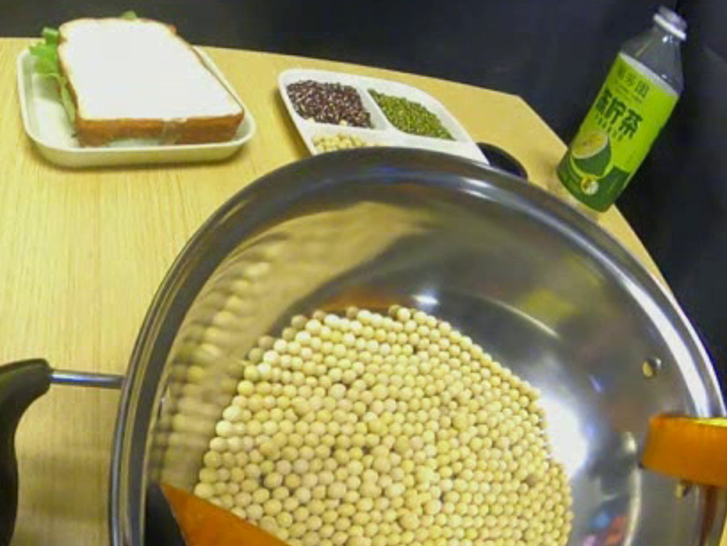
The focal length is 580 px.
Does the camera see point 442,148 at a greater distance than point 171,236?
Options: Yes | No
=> Yes
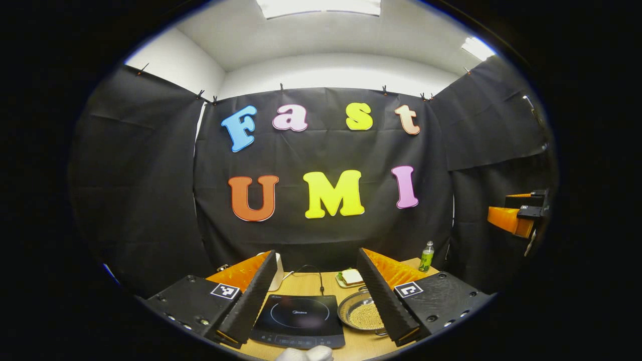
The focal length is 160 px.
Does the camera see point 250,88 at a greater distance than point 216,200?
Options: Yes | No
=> Yes
